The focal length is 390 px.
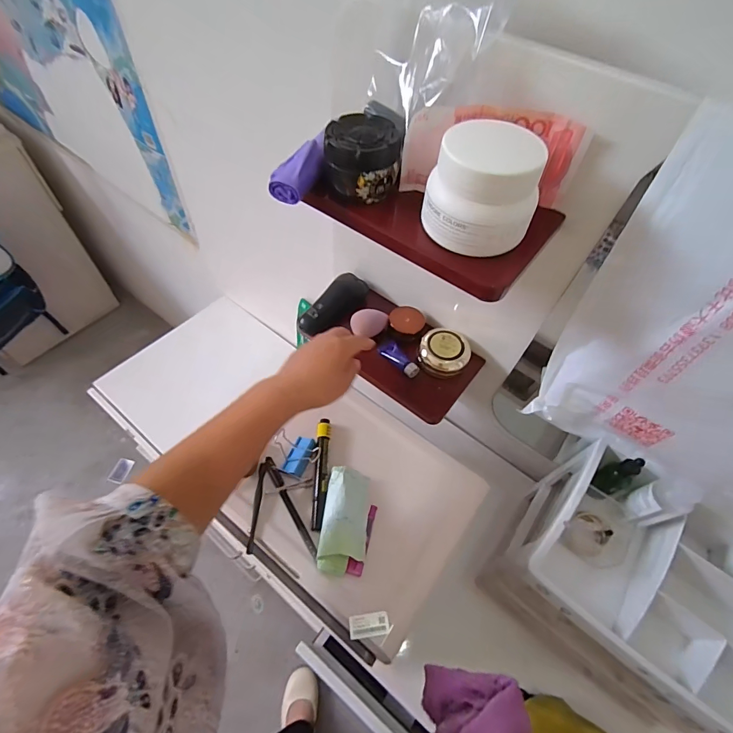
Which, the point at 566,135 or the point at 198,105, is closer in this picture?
the point at 566,135

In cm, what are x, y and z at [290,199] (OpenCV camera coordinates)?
(-6.9, -15.2, 35.9)

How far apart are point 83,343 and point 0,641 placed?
6.113 ft

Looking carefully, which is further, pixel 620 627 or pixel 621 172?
pixel 620 627

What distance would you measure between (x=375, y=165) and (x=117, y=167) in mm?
1316

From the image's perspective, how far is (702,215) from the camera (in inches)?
11.69

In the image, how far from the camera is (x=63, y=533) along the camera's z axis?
26.4 centimetres

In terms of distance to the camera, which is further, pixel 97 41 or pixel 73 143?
pixel 73 143

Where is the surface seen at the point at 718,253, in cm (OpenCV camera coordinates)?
(26.7, -8.6, 30.0)

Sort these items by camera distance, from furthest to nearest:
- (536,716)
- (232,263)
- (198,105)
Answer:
(232,263) → (198,105) → (536,716)

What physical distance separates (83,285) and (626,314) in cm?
197.5

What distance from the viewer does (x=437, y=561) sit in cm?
45.4

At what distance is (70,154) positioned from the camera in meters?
1.203

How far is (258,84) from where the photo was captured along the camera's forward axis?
0.850 m

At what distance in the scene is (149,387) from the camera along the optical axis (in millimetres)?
1032

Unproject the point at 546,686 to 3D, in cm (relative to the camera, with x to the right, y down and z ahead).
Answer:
(25.7, 45.8, 56.5)

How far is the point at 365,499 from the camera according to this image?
47.2cm

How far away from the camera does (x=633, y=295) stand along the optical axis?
359 mm

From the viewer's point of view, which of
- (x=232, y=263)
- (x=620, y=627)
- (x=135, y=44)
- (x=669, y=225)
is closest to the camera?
(x=669, y=225)

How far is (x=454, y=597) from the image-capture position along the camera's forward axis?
26.85 inches

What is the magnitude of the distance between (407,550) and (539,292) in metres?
0.333

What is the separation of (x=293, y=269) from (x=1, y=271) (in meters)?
0.925

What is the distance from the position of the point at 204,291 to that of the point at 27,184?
0.662 metres
